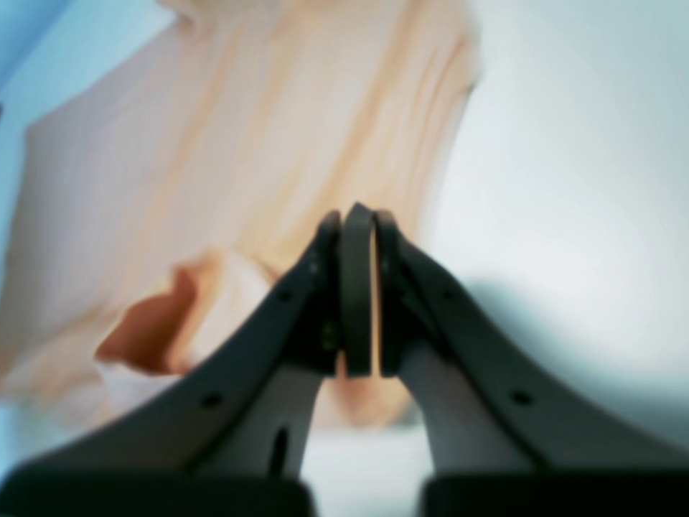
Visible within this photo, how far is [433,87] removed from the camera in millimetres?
210

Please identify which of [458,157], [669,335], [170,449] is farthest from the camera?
[458,157]

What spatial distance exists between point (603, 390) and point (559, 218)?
0.240ft

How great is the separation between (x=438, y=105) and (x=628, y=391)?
6.28 inches

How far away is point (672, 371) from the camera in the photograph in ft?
0.450

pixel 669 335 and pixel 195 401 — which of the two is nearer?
pixel 195 401

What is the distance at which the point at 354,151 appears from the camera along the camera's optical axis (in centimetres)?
23.4

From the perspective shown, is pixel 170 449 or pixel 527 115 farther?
pixel 527 115

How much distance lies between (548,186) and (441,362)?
5.36 inches

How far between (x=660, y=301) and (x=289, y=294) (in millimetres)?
144

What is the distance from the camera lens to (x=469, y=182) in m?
0.195

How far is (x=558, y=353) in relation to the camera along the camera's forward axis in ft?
0.528

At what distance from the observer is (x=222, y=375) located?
0.066 metres

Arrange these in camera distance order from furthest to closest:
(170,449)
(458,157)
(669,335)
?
(458,157)
(669,335)
(170,449)

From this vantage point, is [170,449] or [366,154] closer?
[170,449]

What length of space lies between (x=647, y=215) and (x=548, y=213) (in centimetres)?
3.7

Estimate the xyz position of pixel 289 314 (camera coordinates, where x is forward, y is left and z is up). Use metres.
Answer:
(0.081, 0.011, -0.011)

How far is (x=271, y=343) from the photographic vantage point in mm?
73

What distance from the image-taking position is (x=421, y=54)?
21.6cm

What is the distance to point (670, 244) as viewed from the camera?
143 millimetres

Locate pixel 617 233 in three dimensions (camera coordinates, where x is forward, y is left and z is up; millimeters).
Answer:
(154, -112, 10)

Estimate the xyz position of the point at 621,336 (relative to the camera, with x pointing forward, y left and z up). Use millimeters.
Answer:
(149, -110, -31)
